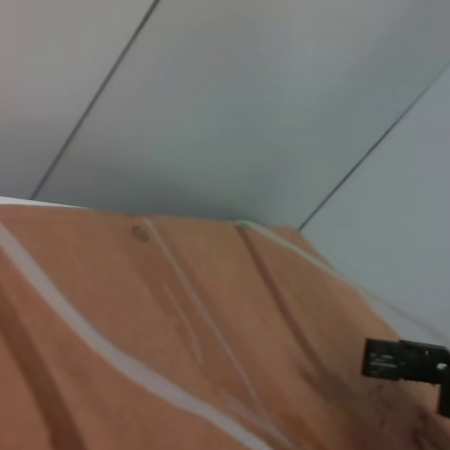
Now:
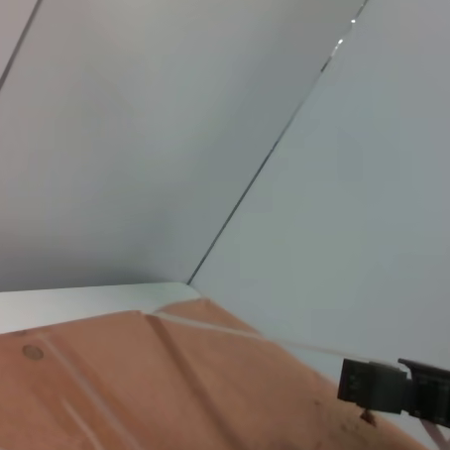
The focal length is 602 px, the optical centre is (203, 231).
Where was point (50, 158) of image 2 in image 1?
[186, 88]
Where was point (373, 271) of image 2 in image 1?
out of view
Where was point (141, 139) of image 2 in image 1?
[276, 80]
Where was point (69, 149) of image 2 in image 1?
[206, 81]
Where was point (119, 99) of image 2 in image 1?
[263, 36]
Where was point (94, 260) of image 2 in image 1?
[209, 197]
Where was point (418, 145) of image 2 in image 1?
out of view
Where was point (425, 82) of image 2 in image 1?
out of view
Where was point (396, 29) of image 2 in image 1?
out of view
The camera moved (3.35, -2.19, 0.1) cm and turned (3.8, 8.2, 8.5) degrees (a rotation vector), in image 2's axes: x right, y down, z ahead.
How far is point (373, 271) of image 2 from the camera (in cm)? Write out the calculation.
In image 1: out of view, so can't triangulate
Depth by eye ≈ 76.2 cm
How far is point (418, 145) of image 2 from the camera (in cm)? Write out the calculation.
In image 1: out of view, so can't triangulate
Depth by eye ≈ 73.3 cm
